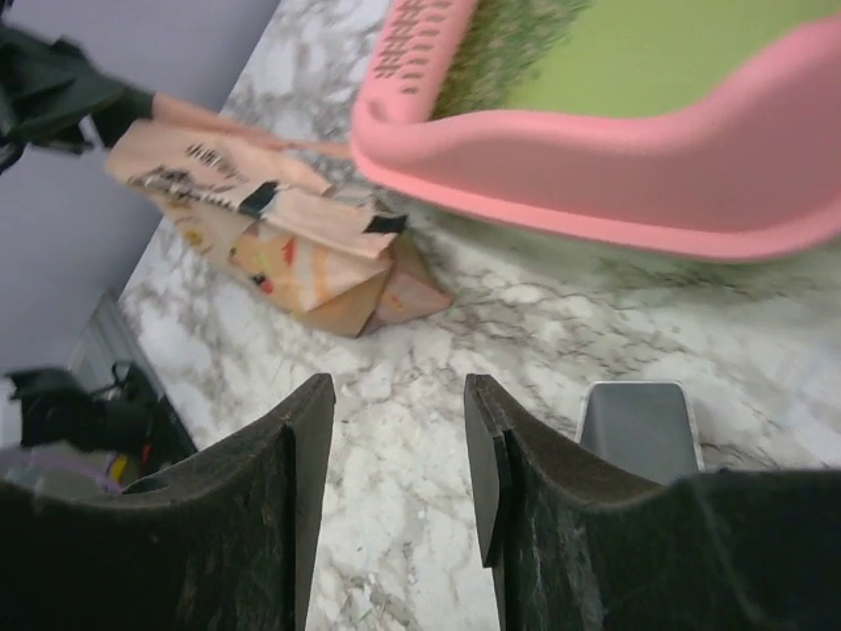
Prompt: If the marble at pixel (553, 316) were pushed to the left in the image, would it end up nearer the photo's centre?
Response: yes

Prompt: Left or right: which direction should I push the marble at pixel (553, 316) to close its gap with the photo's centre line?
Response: left

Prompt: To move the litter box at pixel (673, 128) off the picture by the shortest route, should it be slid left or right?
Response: right

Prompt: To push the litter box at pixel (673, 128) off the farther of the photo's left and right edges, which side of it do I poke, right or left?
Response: right

